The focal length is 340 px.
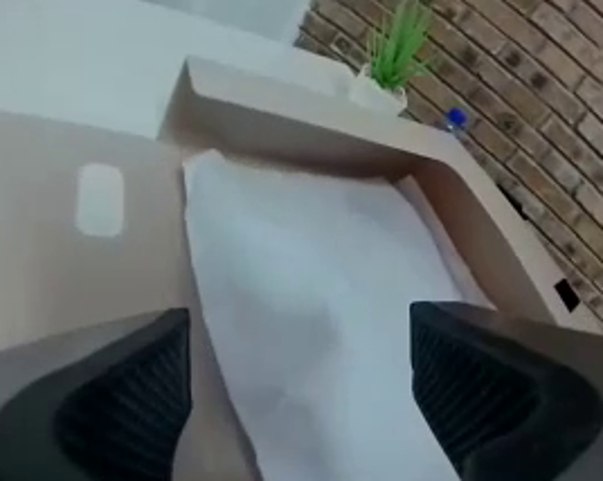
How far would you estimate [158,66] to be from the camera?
0.671ft

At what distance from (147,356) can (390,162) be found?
0.604 feet

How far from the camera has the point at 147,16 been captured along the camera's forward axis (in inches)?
9.11

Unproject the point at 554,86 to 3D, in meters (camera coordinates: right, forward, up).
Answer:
(0.568, 0.591, 0.307)

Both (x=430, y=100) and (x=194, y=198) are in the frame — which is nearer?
(x=194, y=198)

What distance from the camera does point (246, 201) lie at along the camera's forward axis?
17.6 centimetres

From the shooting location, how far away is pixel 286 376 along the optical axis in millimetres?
141

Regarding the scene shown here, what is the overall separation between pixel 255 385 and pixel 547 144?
0.833 metres

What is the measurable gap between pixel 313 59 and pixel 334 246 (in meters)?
0.270

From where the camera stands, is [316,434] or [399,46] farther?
[399,46]

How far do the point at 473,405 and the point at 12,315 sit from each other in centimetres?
13.5

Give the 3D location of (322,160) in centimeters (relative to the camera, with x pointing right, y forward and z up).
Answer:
(1.3, 20.1, 4.8)

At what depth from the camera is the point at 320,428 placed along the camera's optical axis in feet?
0.443

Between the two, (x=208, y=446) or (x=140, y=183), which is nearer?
(x=208, y=446)

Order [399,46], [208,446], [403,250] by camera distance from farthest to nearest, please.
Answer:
[399,46], [403,250], [208,446]

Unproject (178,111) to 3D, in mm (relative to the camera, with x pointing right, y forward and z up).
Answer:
(-61, 152, 61)

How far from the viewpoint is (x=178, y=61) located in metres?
0.220

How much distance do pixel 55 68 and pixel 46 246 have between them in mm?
117

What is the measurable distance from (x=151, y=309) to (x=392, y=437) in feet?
0.378

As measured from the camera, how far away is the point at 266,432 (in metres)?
0.124

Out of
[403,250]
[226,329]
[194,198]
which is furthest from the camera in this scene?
[403,250]

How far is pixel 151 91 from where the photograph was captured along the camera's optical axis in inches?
7.42

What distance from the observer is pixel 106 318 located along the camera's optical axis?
116 mm
